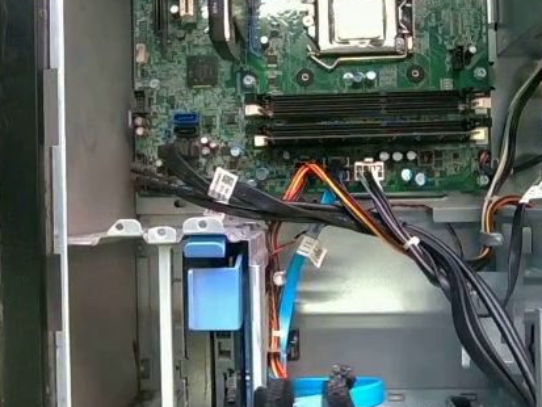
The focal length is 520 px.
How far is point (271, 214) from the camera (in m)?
0.302
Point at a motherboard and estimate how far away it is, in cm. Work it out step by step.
Location: (310, 8)
Edge pixels: (134, 36), (486, 36)
Span in the image = 486 - 134 = 352 px
Physical span ≈ 24.3 cm
Distance = focal length · physical span / span in the image = 520 · 24.3 / 352 = 35.9 cm
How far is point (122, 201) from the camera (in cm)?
34.2
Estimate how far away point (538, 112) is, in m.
0.353
